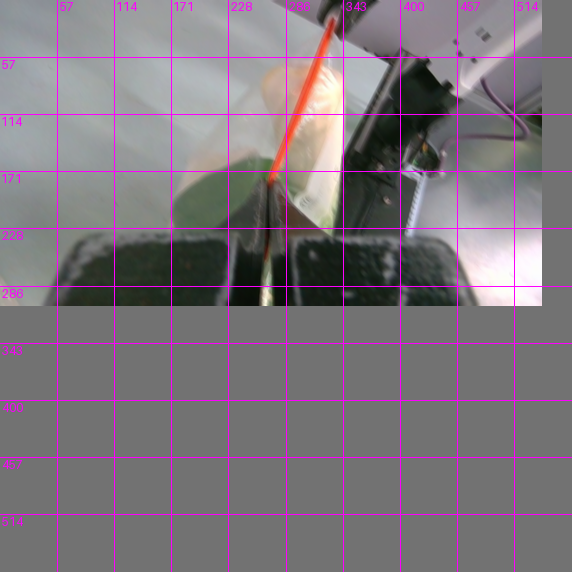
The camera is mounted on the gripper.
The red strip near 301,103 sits 16.8 centimeters from the camera.
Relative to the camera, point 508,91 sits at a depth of 61.1 centimeters.
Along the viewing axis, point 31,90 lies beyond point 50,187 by 6.7 centimeters.
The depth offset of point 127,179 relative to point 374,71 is -24.9 centimeters.
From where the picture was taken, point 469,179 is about 48.9 centimeters away.
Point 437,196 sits 45.3 centimeters from the camera.
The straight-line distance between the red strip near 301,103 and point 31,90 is 44.3 centimeters.
